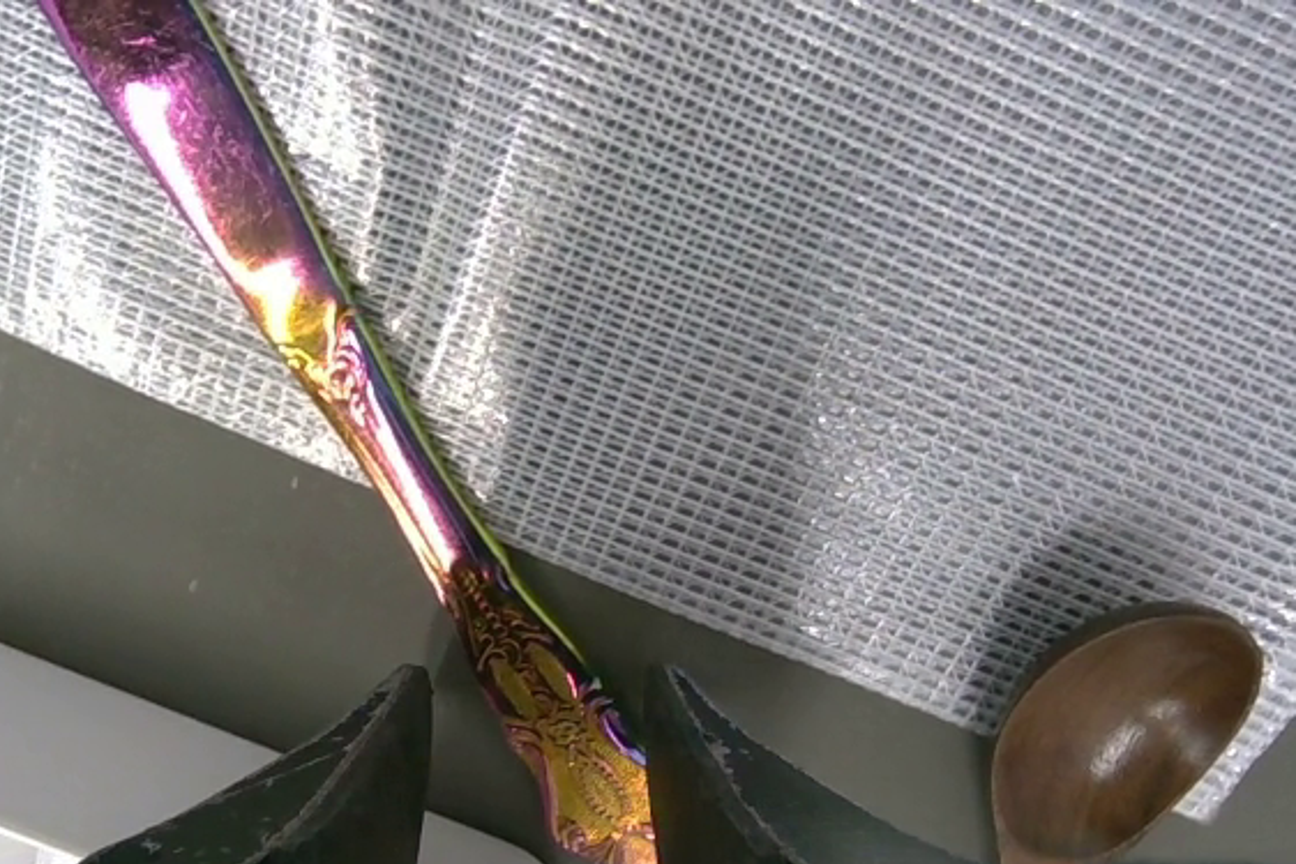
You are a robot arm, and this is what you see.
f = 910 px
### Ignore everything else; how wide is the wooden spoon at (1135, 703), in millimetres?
47 mm.

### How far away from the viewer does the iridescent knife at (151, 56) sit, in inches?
4.6 in.

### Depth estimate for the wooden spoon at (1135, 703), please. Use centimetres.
12.7 cm.

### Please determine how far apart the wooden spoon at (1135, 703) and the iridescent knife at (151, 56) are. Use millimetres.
162 mm.

